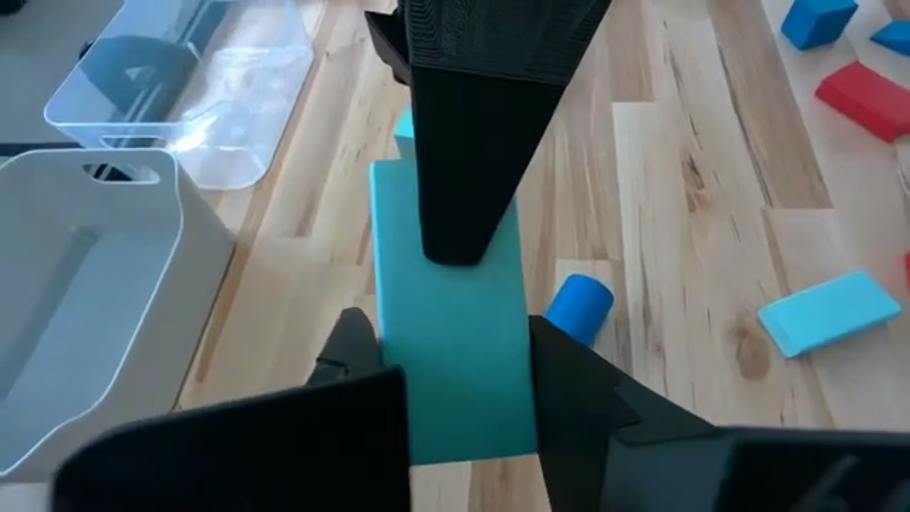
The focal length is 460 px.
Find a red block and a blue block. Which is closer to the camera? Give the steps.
Red block: at (858, 91), depth ~ 31.6 cm
Blue block: at (845, 305), depth ~ 24.6 cm
Depths: 24.6 < 31.6
Closer: blue block
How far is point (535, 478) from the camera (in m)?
0.238
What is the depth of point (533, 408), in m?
0.091
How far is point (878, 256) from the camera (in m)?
0.271
